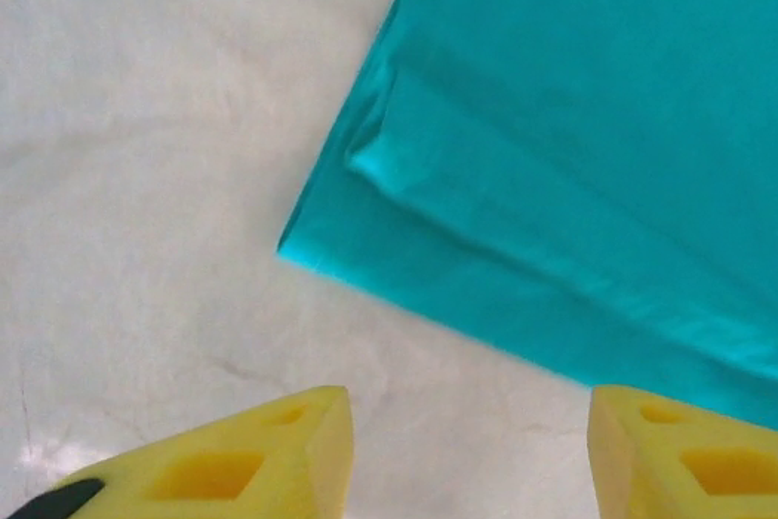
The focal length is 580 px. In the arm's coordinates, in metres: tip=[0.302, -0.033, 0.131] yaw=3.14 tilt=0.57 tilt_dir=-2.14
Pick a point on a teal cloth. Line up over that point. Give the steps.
Teal cloth: at (637, 149)
Spot straight below the gripper: (361, 306)
Offset right in the image ~ 0.106 m
Offset up in the image ~ 0.055 m
Image right, in the arm's axes = (cos(yaw), sin(yaw)) = (cos(3.14), sin(3.14)) = (-1.000, 0.002)
Image up, in the arm's axes = (-sin(yaw), cos(yaw)) = (-0.002, -1.000)
Move = offset right * image right + offset up * image up = 0.106 * (-1.000, 0.002) + 0.055 * (-0.002, -1.000) = (-0.106, -0.055) m
Target = tip + move = (0.302, -0.033) + (-0.106, -0.055) = (0.196, -0.088) m
Length of the move = sqrt((-0.106)**2 + (-0.055)**2) = 0.119 m
Lined up already (within 0.02 m)? 0.119 >= 0.02, so no
